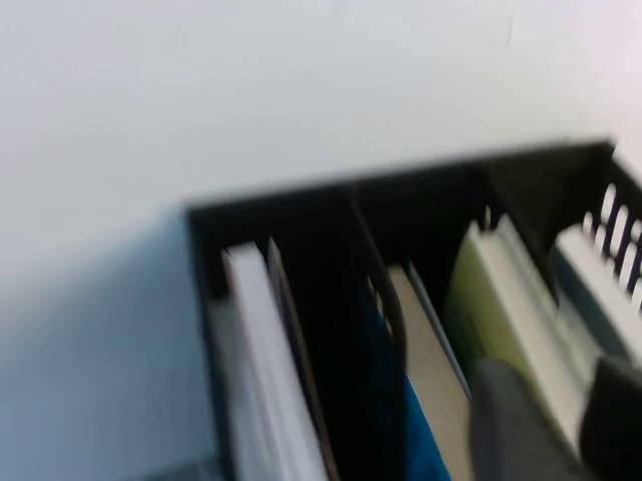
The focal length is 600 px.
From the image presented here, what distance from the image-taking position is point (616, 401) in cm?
10.4

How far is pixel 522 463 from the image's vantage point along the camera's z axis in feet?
0.24

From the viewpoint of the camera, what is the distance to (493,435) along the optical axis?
83 millimetres

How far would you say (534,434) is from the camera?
83mm

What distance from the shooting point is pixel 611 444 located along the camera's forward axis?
105 millimetres
